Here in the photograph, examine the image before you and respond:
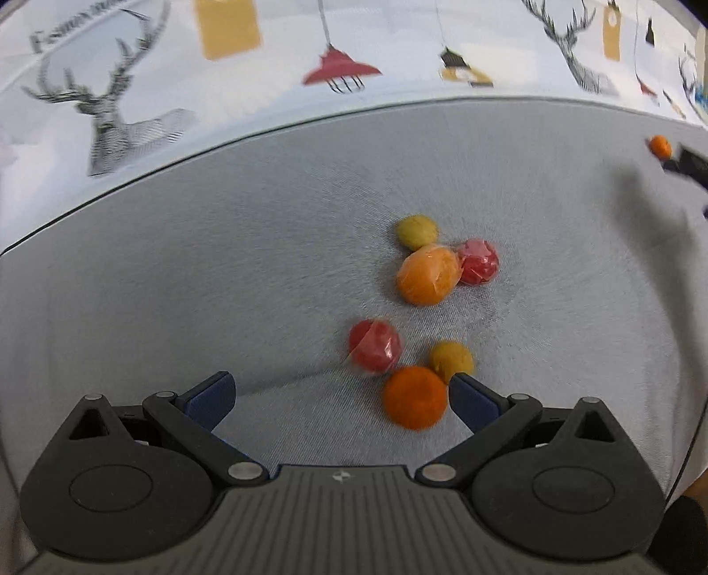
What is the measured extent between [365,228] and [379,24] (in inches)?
10.21

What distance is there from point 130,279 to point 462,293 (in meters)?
0.24

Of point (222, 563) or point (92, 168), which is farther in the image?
point (92, 168)

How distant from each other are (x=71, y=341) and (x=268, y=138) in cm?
23.4

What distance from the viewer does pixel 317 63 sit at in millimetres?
277

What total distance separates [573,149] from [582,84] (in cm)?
19.3

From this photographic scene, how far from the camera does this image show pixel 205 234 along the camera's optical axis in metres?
0.22

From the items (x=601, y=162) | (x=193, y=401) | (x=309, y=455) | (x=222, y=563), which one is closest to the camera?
(x=222, y=563)

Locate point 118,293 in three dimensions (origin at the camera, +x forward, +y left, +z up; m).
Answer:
(0.206, 0.171, 0.002)

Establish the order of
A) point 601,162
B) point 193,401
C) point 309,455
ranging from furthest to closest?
point 601,162
point 309,455
point 193,401

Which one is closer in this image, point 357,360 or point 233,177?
point 357,360

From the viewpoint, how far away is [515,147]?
0.25 meters

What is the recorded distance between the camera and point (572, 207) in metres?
0.23

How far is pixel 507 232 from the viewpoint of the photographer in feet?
0.73

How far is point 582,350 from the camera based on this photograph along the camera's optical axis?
19.3 cm

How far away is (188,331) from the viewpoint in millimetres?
199

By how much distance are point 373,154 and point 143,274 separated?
201 mm

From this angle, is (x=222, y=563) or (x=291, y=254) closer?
(x=222, y=563)

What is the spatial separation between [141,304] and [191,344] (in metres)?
0.05

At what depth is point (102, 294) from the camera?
20.5 centimetres

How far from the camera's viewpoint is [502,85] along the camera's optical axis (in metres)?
0.28

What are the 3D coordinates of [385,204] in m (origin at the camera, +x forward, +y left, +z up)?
(0.230, -0.029, 0.066)

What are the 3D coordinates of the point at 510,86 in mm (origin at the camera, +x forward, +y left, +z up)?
(285, -188, 241)
